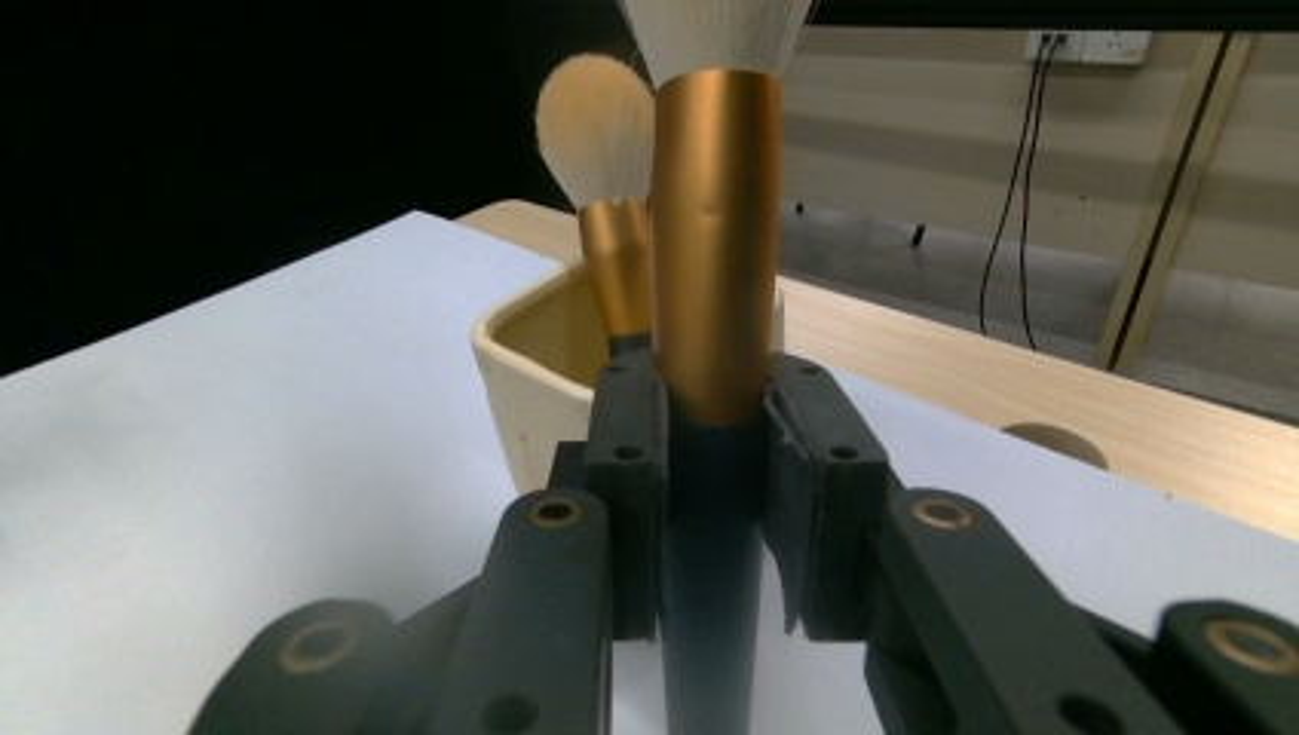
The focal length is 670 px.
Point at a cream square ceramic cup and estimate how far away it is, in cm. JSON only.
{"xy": [537, 335], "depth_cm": 23.5}
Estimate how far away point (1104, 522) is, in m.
0.254
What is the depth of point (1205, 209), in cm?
110.2
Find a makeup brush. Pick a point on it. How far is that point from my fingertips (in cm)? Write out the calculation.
Where the fingertips would meet: pixel (700, 417), depth ≈ 11.2 cm
Makeup brush: pixel (592, 99), depth ≈ 21.4 cm
Forward = object depth − fingertip depth = 21.4 − 11.2 = 10.2 cm
Right of the fingertips ≈ -2.6 cm
Down from the fingertips ≈ -9.5 cm
Total distance = √(forward² + right² + down²) = √(10.2² + (-2.6)² + (-9.5)²) = 14.2 cm
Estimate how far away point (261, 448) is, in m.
0.355
